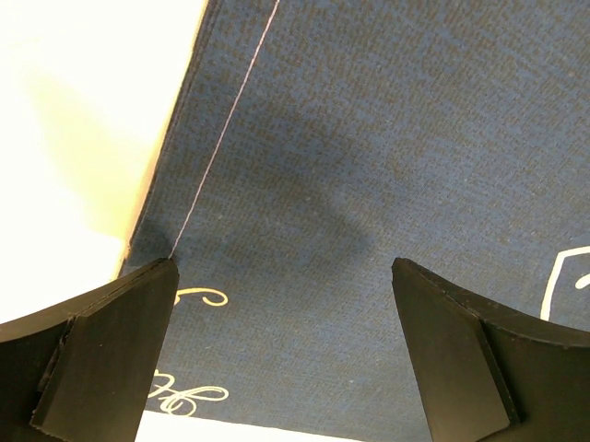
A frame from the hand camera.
Measured from the camera, the spot at pixel (44,238) is 6 in away.
Between the spot at pixel (39,256) and the spot at pixel (391,357), the greater distance from the camera belongs to the spot at pixel (391,357).
Depth-wise, the spot at pixel (240,363) exceeds the spot at pixel (278,68) by 3 in.
Going straight from the spot at pixel (240,363) to the spot at pixel (278,68) covers 6 in.
Measured in 3D, the distance from the spot at pixel (427,104) to the spot at pixel (39,256) is 7 in.
The spot at pixel (529,54) and the spot at pixel (44,238) are 8 in apart.
